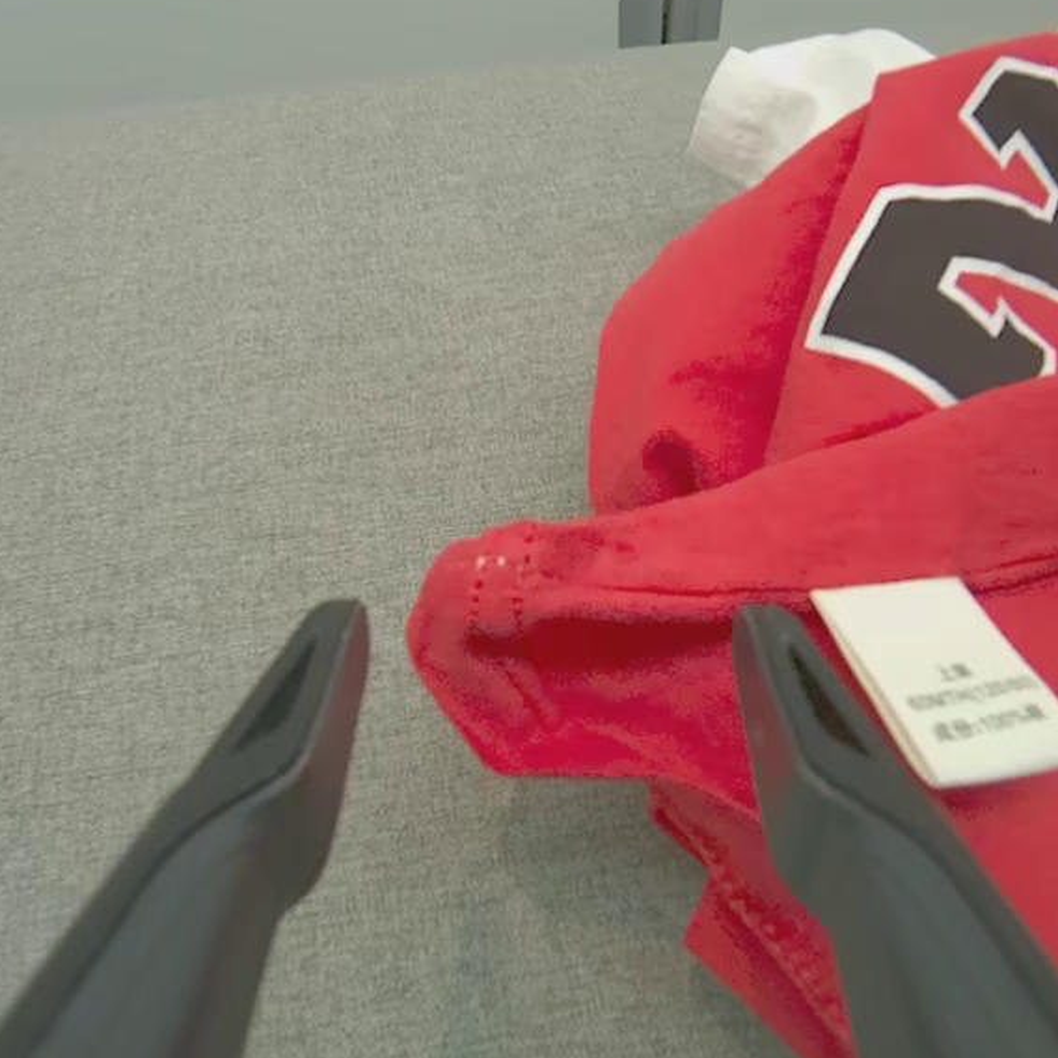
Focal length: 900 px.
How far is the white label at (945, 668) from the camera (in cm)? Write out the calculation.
Physical span ~ 3.2 cm
Opposite edges: (893, 583), (1014, 779)
Span in the image = sqrt((1014 - 893)**2 + (779 - 583)**2) = 230 px
Depth = focal length * physical span / span in the image = 900 * 3.2 / 230 = 12.5 cm
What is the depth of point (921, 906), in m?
0.068
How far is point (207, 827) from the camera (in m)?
0.074
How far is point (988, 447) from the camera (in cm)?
14.1
